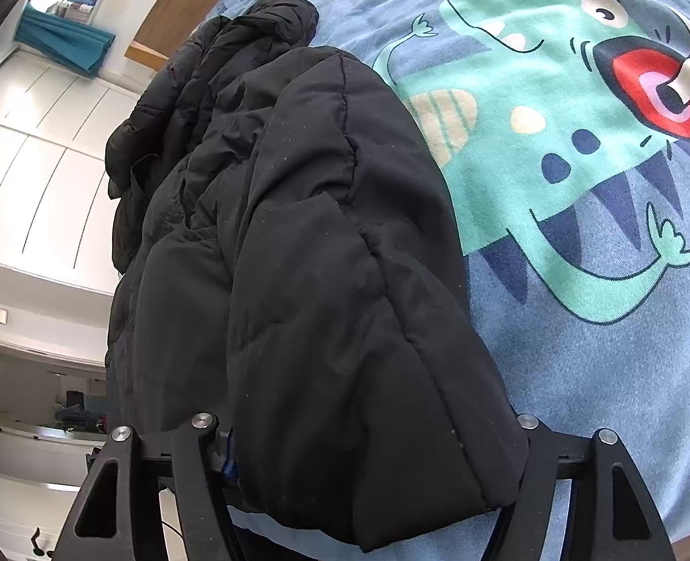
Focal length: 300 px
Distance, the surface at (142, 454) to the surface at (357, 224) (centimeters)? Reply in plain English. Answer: A straight line from the surface at (142, 454) to the surface at (357, 224) would be 9.9 centimeters long.
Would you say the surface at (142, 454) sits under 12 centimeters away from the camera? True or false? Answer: true
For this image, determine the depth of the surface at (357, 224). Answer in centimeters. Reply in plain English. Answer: The range from the camera to the surface at (357, 224) is 8.7 centimeters.
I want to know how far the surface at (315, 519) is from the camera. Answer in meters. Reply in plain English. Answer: Seen from the camera, the surface at (315, 519) lies at a depth of 0.064 meters.
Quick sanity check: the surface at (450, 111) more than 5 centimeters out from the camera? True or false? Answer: true
